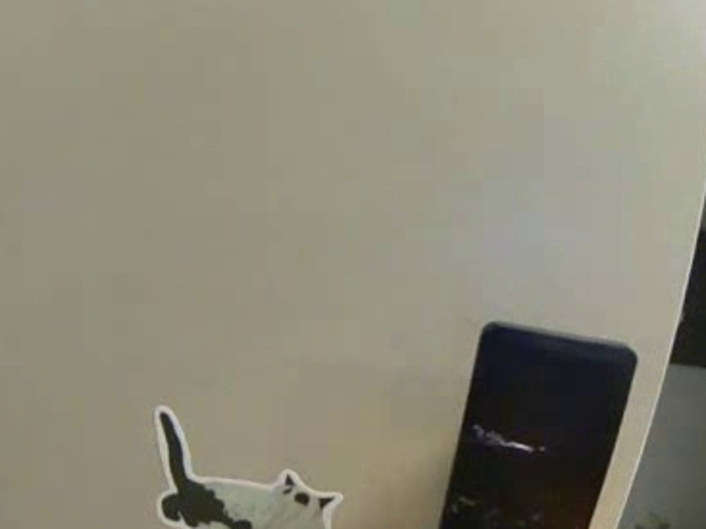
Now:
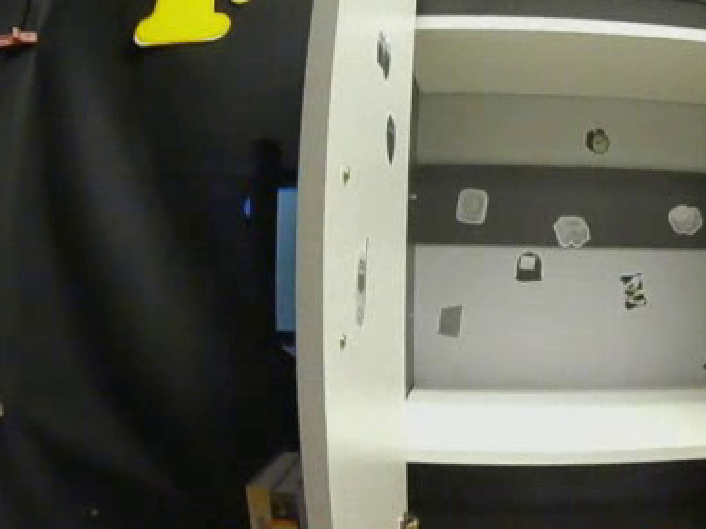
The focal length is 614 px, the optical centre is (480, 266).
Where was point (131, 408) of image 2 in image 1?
out of view
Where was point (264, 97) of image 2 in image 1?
hidden
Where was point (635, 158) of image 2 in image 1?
hidden
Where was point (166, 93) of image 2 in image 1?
out of view
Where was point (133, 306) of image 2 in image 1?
out of view
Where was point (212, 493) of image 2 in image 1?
out of view
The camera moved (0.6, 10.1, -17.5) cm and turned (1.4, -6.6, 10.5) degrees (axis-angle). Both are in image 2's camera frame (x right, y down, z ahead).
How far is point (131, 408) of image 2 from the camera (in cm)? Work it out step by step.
Same point in image 1: out of view, so can't triangulate
Depth by eye: about 72.1 cm
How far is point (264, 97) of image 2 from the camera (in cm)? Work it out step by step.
Same point in image 1: hidden, so can't triangulate
Depth by eye: about 73.1 cm
